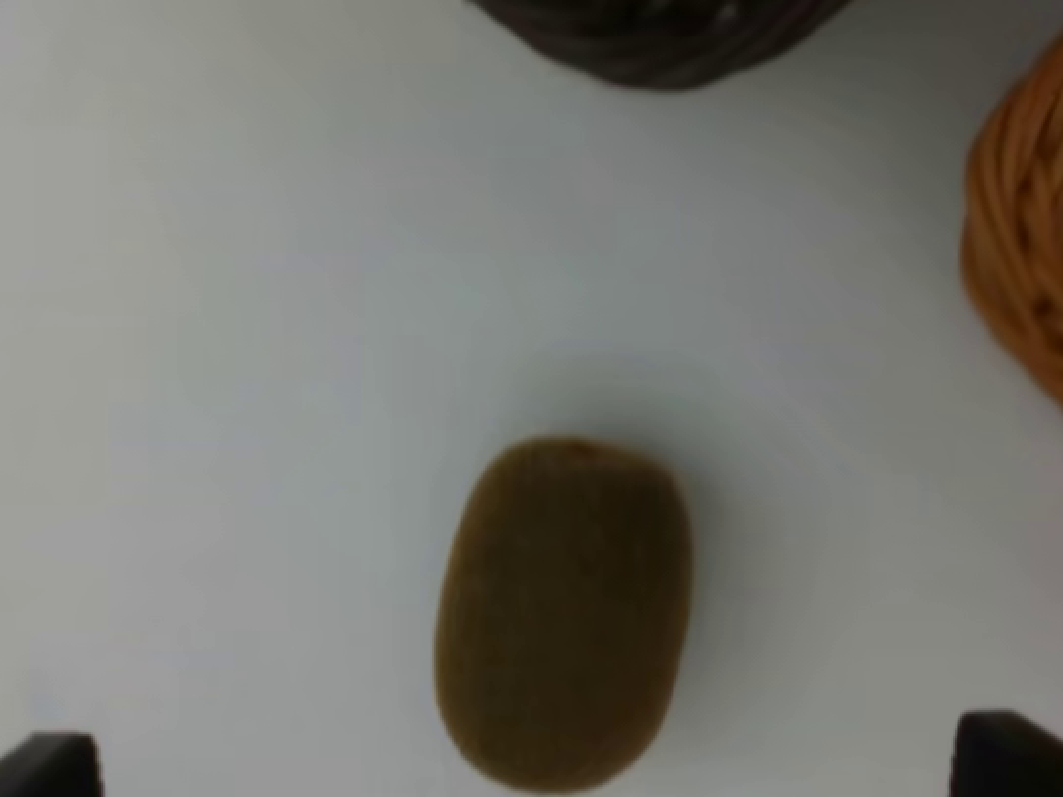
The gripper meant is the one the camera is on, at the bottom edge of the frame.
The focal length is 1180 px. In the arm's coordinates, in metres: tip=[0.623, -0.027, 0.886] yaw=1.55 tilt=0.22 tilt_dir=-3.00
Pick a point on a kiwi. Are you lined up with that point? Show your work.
Kiwi: pixel (563, 614)
Spot straight below the gripper: (526, 526)
Offset right in the image ≈ 0.007 m
Offset up in the image ≈ -0.018 m
Image right, in the arm's axes = (cos(yaw), sin(yaw)) = (cos(1.55), sin(1.55)) = (0.021, 1.000)
Image up, in the arm's axes = (-sin(yaw), cos(yaw)) = (-1.000, 0.021)
Move = offset right * image right + offset up * image up = 0.007 * (0.021, 1.000) + (-0.018) * (-1.000, 0.021) = (0.018, 0.007) m
Target = tip + move = (0.623, -0.027) + (0.018, 0.007) = (0.641, -0.020) m
Length of the move = sqrt(0.018^2 + 0.007^2) = 0.019 m
Lined up (within 0.02 m)? 0.019 < 0.02, so yes
